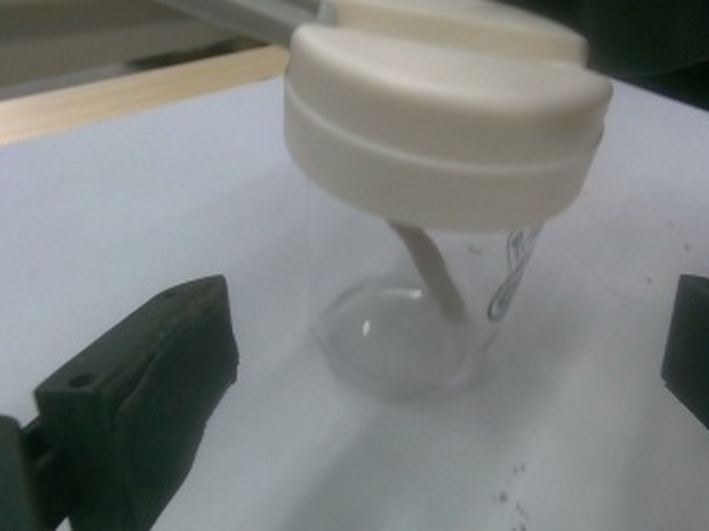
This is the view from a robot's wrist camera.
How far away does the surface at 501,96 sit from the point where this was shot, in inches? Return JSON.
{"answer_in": 3.6}

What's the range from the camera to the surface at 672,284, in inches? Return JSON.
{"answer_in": 9.3}

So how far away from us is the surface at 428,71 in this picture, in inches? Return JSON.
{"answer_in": 3.7}

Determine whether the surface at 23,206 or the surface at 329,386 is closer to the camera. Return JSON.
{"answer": "surface at 329,386"}

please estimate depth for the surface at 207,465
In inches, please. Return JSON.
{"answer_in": 6.1}

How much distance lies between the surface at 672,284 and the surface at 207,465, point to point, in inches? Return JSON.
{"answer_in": 9.2}

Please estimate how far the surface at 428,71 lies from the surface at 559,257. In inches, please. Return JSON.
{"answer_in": 7.1}

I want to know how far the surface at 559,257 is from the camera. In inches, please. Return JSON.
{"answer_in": 9.6}

